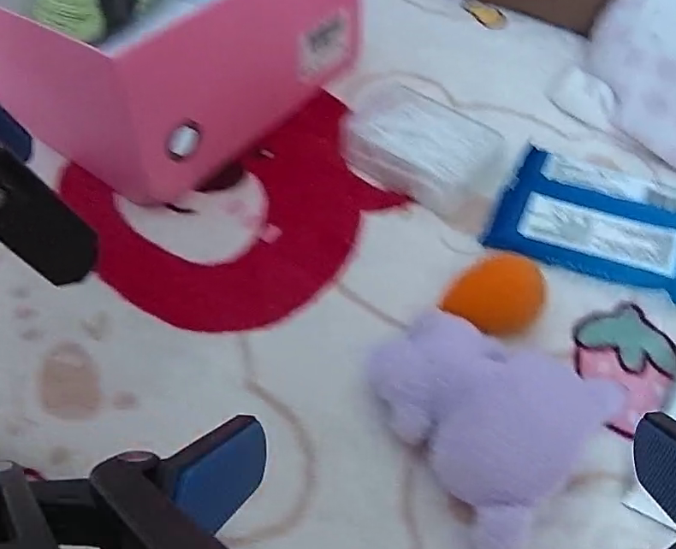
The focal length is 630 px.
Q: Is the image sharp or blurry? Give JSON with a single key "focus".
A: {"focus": "blurry"}
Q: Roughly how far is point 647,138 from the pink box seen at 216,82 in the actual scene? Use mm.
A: ~273 millimetres
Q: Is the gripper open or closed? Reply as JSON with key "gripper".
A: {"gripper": "open"}
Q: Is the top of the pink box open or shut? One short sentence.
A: The pink box is open at the top.
